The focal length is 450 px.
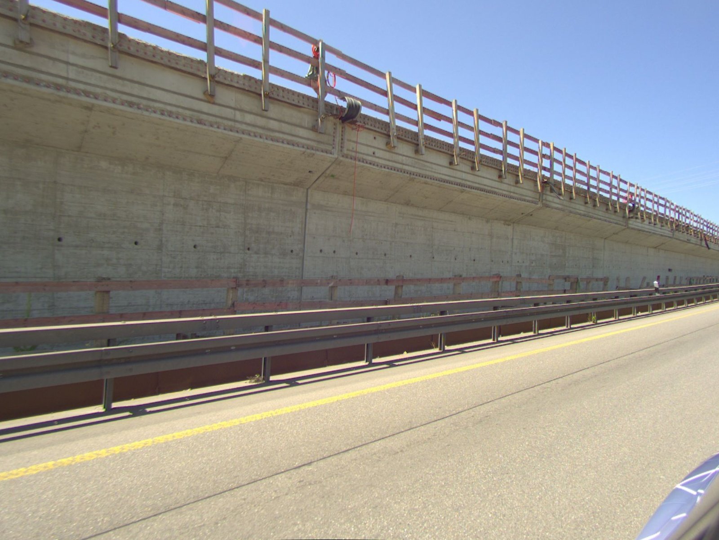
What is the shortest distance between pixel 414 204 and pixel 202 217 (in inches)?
262

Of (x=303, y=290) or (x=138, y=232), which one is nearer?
(x=138, y=232)

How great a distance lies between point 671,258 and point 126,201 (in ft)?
124

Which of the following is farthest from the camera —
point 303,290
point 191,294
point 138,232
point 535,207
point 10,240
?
point 535,207

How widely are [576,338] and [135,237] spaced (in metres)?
9.55

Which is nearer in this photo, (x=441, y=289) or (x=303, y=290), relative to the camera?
(x=303, y=290)

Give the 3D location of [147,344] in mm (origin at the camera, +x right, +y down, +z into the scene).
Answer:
(-3956, 1323, 8096)

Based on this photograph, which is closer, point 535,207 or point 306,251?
point 306,251

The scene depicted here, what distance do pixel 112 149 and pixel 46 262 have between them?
212cm

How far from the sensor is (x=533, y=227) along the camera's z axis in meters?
18.6

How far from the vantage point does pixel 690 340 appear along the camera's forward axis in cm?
1012

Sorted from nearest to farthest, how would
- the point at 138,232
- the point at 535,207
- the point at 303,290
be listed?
the point at 138,232, the point at 303,290, the point at 535,207

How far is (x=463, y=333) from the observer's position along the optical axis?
10.6 m

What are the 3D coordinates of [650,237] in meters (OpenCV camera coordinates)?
(17.69, -1.92, 28.30)

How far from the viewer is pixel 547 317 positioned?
1345cm

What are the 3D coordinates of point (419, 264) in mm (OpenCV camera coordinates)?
(1775, -154, 13564)

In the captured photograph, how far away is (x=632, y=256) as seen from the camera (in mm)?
27557

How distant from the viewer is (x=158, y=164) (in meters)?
8.18

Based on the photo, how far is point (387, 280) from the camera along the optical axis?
10434 millimetres

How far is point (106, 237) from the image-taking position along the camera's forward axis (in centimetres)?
759

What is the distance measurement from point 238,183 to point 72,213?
3.20 metres

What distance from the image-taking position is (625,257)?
2666 centimetres

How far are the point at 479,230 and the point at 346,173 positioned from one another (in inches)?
275
